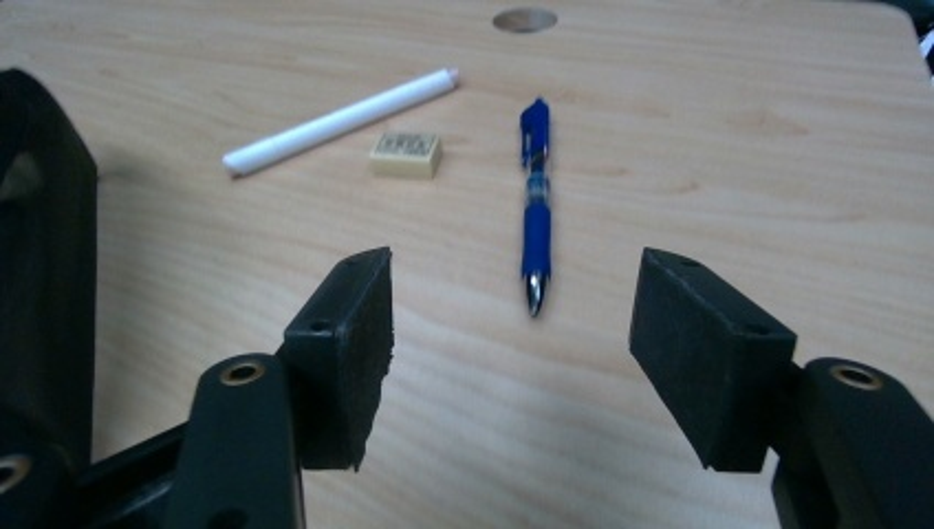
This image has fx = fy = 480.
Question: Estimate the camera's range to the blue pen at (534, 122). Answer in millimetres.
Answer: around 250 mm

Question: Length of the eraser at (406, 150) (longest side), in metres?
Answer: around 0.034 m

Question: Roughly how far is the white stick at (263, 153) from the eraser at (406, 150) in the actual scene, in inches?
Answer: around 3.1 in

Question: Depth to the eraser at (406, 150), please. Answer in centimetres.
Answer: around 23.6 cm

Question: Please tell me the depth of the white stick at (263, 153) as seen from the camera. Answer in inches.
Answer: around 9.9 in

